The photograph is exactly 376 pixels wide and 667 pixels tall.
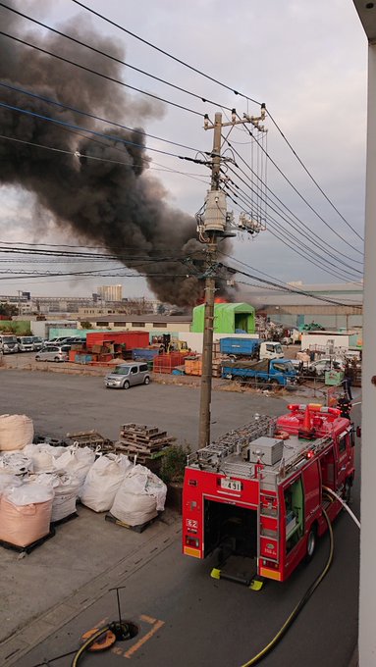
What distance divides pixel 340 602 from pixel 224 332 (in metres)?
33.1

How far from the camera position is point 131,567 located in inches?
274

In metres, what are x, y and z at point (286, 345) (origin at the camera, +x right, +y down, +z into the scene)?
(9.68, 1.21, 45.28)

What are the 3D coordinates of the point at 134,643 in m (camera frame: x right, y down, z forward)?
(-0.60, 3.53, 5.22)

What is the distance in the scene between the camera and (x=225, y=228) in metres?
10.5

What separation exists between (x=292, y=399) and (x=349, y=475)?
13.2 meters

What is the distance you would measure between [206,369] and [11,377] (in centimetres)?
2159

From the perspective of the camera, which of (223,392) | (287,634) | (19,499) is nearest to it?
(287,634)

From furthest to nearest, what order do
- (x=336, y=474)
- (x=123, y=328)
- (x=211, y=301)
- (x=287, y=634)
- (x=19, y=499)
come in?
(x=123, y=328)
(x=211, y=301)
(x=336, y=474)
(x=19, y=499)
(x=287, y=634)

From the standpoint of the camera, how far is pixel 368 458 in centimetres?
211

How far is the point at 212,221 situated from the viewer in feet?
33.1

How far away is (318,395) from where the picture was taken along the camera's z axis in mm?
22812

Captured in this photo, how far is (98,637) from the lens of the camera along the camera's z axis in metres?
5.30

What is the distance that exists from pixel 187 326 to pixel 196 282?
172 inches

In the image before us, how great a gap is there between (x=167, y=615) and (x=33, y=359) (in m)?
34.6

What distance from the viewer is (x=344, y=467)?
344 inches

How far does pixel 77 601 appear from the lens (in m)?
6.05

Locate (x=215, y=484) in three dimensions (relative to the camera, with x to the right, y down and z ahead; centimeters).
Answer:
(37, 205, 625)

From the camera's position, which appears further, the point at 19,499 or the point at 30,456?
the point at 30,456

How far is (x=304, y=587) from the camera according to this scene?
645cm

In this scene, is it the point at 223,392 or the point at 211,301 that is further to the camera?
the point at 223,392

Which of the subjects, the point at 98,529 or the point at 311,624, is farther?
the point at 98,529

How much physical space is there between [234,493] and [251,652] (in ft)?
5.70
